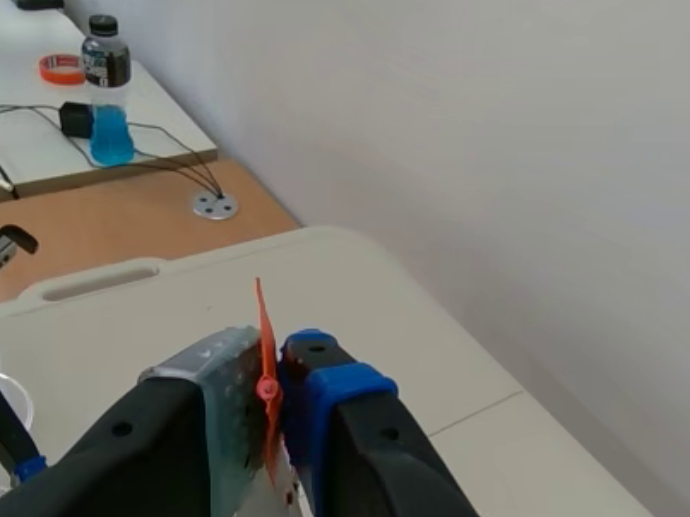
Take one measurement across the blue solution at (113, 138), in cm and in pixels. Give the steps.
Physical size: about 8.9 cm
Edges: (113, 106), (113, 165)
Apparent size = 165 - 106 = 59 px
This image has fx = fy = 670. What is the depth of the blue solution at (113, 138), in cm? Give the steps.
Depth = focal length * physical size / apparent size = 670 * 8.9 / 59 = 101.1 cm
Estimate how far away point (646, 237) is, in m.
0.594
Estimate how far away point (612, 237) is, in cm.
62.4
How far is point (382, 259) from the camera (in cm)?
67.5
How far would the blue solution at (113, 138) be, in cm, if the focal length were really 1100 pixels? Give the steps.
Depth = focal length * physical size / apparent size = 1100 * 8.9 / 59 = 165.9 cm
